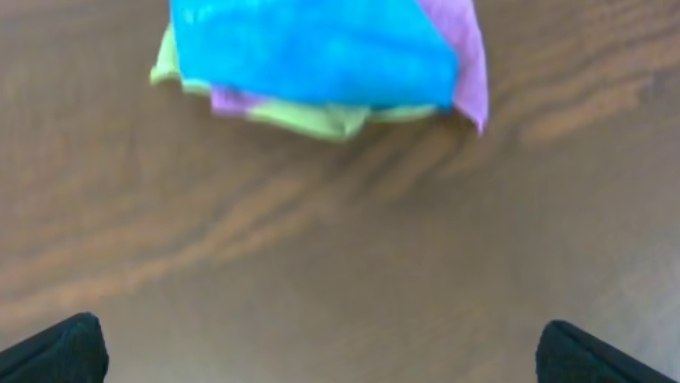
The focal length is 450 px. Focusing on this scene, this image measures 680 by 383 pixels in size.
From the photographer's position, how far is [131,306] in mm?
270

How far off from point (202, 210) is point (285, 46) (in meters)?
0.119

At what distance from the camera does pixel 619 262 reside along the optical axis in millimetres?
297

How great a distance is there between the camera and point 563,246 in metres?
0.297

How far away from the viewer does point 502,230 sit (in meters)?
0.298

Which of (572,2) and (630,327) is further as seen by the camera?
(572,2)

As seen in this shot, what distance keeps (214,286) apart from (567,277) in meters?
0.223

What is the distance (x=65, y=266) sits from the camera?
274 mm

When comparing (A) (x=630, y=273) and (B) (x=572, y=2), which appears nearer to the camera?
(A) (x=630, y=273)

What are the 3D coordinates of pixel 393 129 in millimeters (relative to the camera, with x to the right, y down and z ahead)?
(36, -43, 312)

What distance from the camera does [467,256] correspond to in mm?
292

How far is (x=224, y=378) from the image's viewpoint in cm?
26.3

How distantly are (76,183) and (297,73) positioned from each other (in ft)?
0.539

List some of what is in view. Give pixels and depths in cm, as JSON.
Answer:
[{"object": "green cloth", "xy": [321, 118], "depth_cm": 30.2}, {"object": "purple cloth", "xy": [466, 38], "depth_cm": 29.9}]

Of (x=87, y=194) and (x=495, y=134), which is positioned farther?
(x=495, y=134)

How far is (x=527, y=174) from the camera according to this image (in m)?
0.309

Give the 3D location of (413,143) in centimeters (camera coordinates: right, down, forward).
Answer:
(5.0, -3.3, 31.0)

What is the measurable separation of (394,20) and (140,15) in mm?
189
